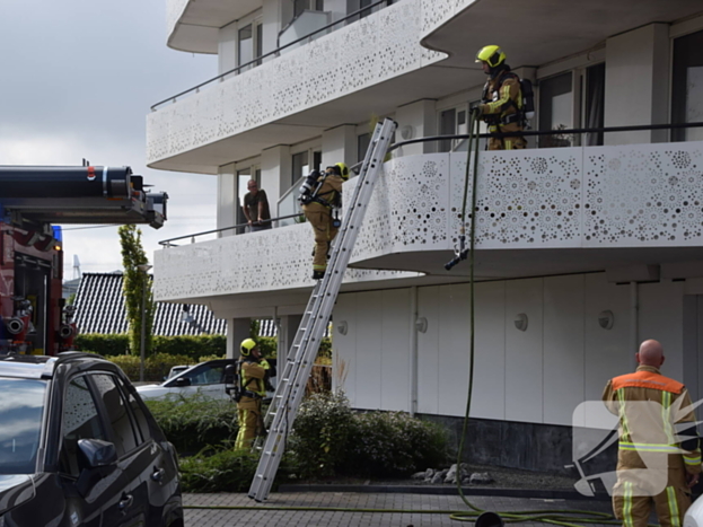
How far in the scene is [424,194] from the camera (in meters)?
12.8

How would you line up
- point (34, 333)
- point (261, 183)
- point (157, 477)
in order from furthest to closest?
point (261, 183) → point (34, 333) → point (157, 477)

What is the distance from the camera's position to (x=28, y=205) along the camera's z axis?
1095 cm

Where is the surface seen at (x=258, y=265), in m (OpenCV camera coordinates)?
(-1.87, 0.05, 21.94)

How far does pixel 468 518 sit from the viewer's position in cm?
1157

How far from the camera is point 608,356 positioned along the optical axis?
49.1 feet

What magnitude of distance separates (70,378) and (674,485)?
16.0 feet

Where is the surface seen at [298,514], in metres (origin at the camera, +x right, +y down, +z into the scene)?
(-0.59, 2.79, 12.11)

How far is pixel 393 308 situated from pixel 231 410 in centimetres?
399

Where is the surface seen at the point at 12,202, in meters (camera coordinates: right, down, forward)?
(-3.39, -0.61, 10.88)

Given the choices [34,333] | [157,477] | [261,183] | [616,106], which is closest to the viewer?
[157,477]

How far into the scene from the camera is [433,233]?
1269 centimetres

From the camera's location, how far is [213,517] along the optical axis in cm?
1188

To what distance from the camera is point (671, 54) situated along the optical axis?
1430 cm

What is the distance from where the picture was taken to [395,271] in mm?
16592

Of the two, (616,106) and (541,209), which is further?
(616,106)

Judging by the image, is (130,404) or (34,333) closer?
(130,404)

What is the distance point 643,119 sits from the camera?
1429 cm

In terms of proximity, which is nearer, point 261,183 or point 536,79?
point 536,79

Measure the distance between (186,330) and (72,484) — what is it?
58.4m

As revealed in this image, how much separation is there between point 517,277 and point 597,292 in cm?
174

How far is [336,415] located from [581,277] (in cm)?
408

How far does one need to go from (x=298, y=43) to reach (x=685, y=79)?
9573 millimetres
